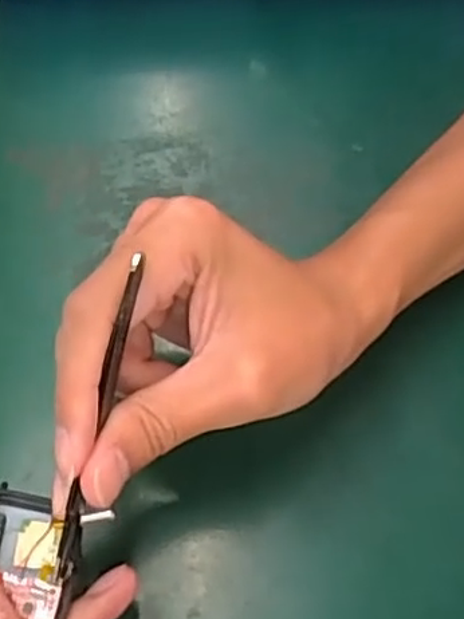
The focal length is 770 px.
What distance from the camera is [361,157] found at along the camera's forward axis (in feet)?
1.325

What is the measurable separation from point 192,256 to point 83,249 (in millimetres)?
136

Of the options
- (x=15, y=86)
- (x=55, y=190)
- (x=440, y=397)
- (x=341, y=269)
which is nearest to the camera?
(x=341, y=269)

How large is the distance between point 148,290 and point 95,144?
0.601 ft

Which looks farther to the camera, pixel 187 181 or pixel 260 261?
pixel 187 181

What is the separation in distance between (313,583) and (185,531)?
52mm

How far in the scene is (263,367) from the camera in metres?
0.256

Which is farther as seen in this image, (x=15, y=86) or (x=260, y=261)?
(x=15, y=86)

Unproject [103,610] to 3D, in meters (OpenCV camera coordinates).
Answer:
(-0.044, 0.099, 0.266)

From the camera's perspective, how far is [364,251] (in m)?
0.306

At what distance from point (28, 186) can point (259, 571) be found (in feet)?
0.696

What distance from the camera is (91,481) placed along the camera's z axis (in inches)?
9.38

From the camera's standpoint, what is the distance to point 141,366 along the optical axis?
0.898ft

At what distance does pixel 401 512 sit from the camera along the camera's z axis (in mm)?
328

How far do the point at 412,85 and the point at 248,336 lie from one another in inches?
9.42

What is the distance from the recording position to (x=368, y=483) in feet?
1.094

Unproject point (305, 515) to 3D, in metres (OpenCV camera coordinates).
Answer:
(0.028, 0.081, 0.327)

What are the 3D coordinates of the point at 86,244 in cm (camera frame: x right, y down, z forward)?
(-7.2, -3.3, 37.4)

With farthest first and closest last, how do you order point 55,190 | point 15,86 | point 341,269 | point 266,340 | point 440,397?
point 15,86, point 55,190, point 440,397, point 341,269, point 266,340

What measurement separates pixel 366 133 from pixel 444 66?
0.070 m

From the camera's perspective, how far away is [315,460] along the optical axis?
1.105ft

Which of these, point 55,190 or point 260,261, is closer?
point 260,261

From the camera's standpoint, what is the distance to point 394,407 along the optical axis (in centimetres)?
34.7
